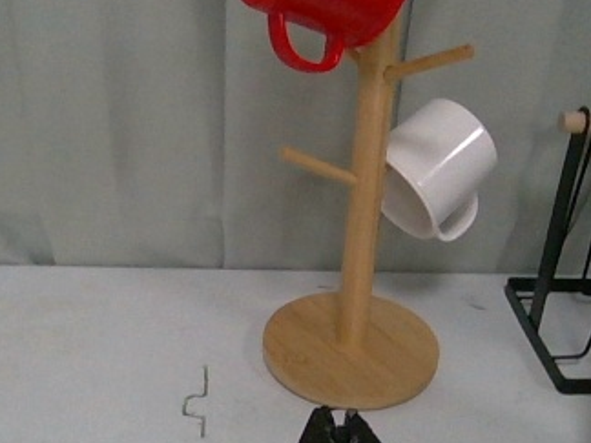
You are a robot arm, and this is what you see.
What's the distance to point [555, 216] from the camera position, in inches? 20.4 inches
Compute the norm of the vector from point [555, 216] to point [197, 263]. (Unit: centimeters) 28.3 centimeters
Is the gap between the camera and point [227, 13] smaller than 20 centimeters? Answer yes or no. no
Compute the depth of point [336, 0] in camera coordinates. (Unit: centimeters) 36.6 centimeters
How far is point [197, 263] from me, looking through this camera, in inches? 24.2 inches
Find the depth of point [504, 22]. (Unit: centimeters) 49.8 centimeters
